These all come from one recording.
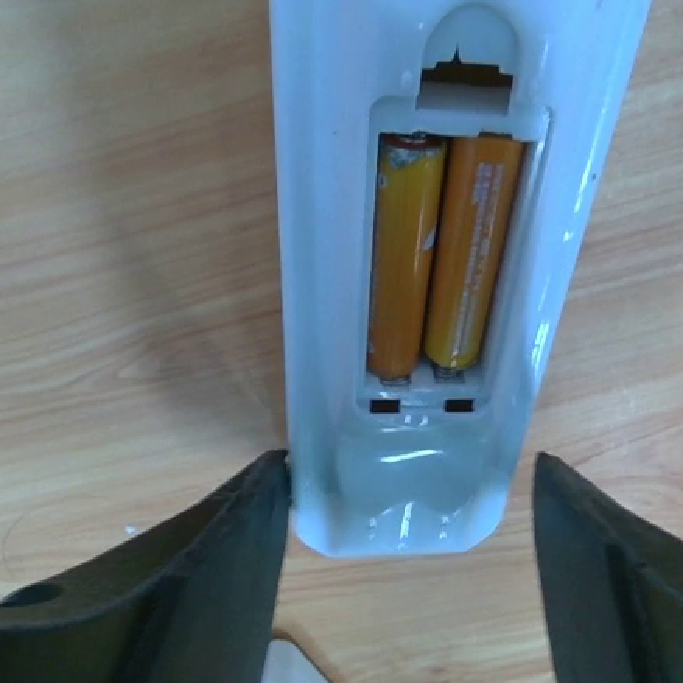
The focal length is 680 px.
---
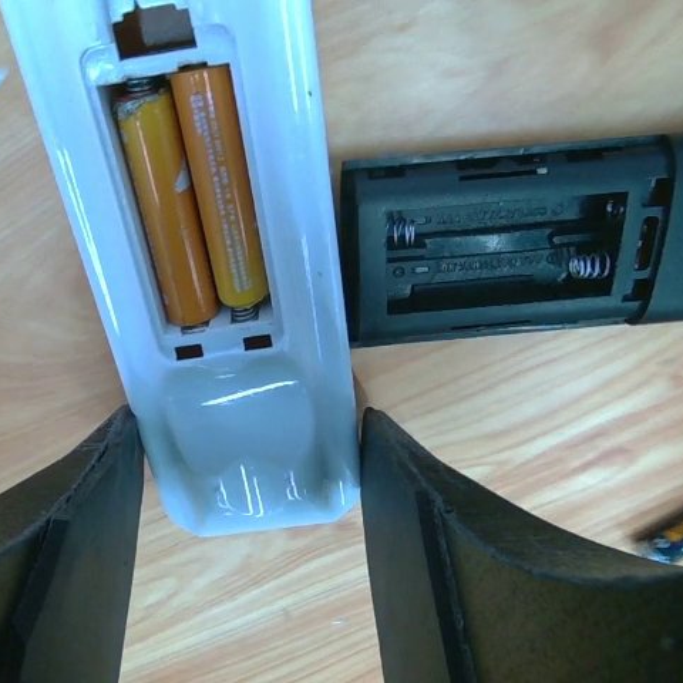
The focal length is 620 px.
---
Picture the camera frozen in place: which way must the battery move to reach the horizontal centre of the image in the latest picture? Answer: Right
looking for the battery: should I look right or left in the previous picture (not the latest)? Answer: Right
